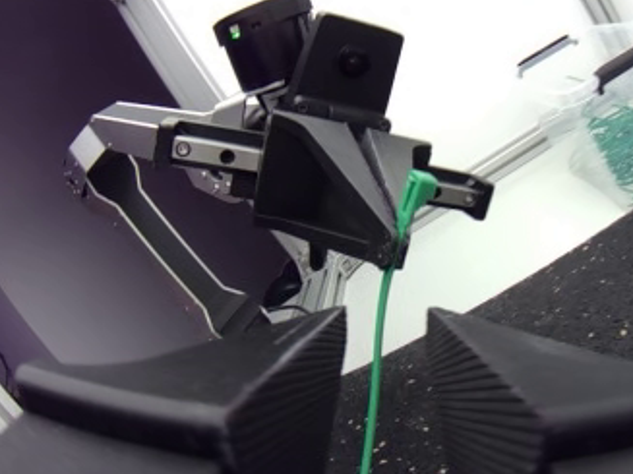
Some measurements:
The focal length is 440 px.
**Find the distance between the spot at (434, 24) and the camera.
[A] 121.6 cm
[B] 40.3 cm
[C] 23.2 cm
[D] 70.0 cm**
[D] 70.0 cm

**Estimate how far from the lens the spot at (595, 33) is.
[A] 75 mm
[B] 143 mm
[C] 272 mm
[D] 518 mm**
[D] 518 mm

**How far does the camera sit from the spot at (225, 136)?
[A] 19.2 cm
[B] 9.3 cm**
[A] 19.2 cm

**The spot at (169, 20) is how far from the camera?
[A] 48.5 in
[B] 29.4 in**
[B] 29.4 in

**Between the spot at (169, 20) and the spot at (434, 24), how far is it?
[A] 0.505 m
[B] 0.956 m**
[A] 0.505 m

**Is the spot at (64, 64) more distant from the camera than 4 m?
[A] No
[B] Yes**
[A] No

